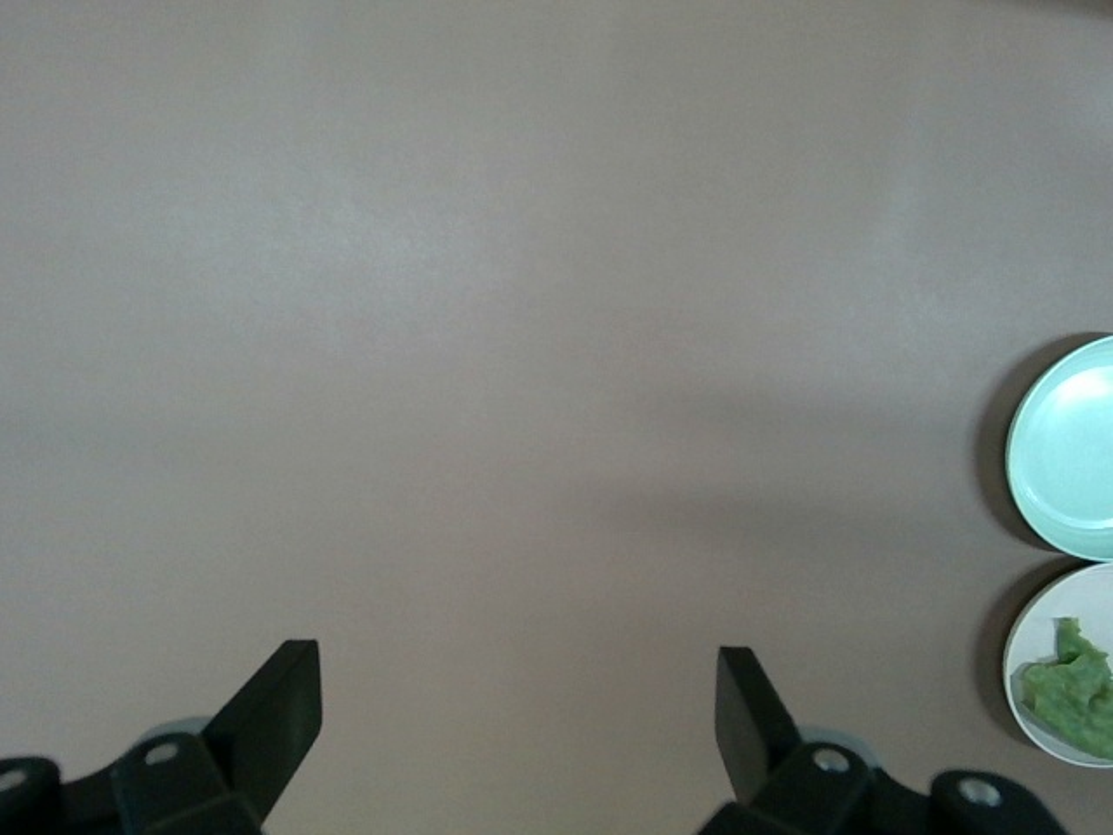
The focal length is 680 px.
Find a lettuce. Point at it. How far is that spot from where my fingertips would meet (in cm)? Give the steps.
Where the fingertips would meet: at (519, 679), depth ≈ 16.4 cm
Lettuce: at (1068, 684), depth ≈ 59.9 cm
Ahead = object depth - fingertip depth = 59.9 - 16.4 = 43.5 cm
Right of the fingertips ≈ 46.5 cm
Down from the fingertips ≈ 17.0 cm
Distance = sqrt(ahead^2 + right^2 + down^2) = sqrt(43.5^2 + 46.5^2 + 17.0^2) = 65.9 cm
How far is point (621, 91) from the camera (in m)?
0.54
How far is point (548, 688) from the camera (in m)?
0.62
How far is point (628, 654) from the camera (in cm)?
61.6
